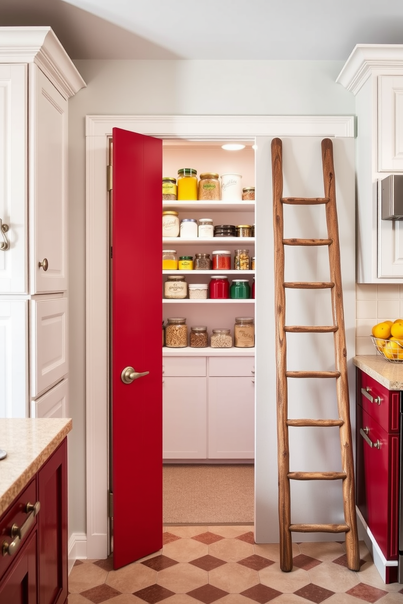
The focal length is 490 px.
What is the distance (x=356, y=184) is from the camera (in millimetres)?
2652

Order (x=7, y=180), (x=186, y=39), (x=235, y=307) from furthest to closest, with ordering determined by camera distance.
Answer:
(x=235, y=307) → (x=186, y=39) → (x=7, y=180)

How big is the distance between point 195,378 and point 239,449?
0.65m

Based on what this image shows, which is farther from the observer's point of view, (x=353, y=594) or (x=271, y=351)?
(x=271, y=351)

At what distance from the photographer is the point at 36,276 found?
2041 millimetres

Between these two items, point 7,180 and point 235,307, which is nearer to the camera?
point 7,180

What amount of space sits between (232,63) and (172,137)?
510 millimetres

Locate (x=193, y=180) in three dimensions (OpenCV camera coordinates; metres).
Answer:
(-0.06, -0.85, 3.45)

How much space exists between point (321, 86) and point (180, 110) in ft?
2.51

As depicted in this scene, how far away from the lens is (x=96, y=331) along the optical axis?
102 inches

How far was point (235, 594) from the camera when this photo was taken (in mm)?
2213

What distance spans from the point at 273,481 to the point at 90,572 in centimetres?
103

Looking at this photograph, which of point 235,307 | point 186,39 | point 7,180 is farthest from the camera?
point 235,307

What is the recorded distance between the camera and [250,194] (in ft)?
12.1

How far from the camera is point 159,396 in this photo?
8.62 ft

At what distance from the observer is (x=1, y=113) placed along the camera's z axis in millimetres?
2002

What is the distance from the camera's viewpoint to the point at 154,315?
257 centimetres

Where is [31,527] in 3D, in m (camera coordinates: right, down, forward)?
(-0.41, 0.55, 1.21)

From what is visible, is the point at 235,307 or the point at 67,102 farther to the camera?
the point at 235,307

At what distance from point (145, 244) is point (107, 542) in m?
1.56

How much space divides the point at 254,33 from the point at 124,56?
69 cm

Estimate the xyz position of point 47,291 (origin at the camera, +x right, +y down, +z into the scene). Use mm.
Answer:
(-684, -46, 2199)

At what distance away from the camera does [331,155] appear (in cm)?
253
